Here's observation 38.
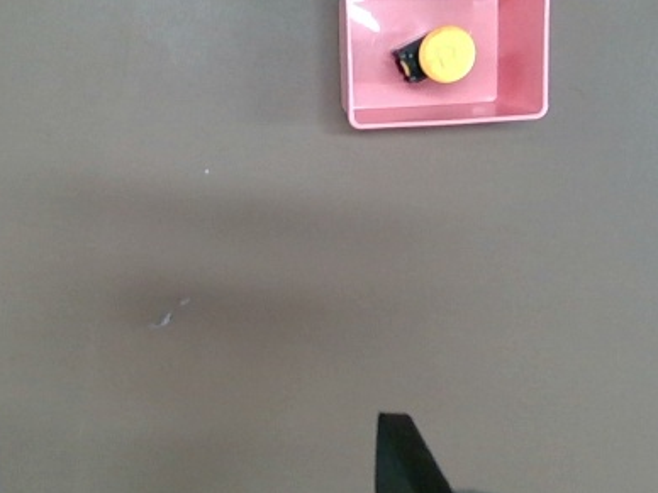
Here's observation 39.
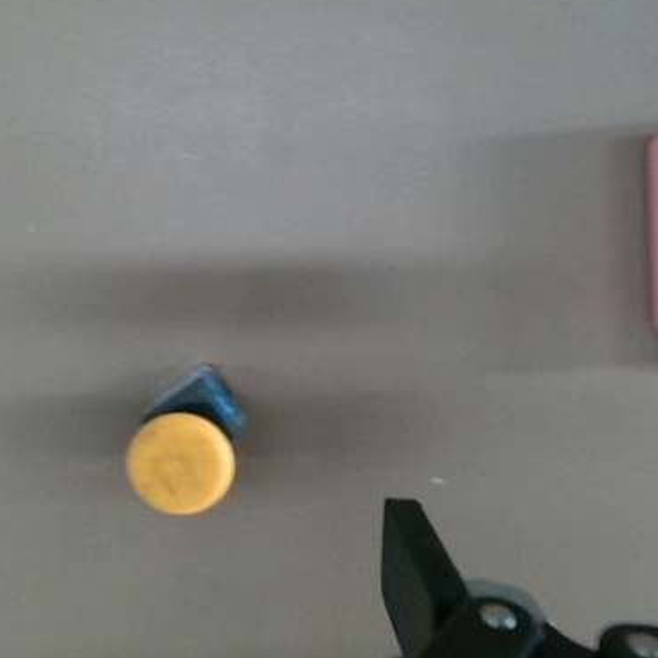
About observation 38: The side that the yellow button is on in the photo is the right.
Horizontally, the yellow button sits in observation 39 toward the left.
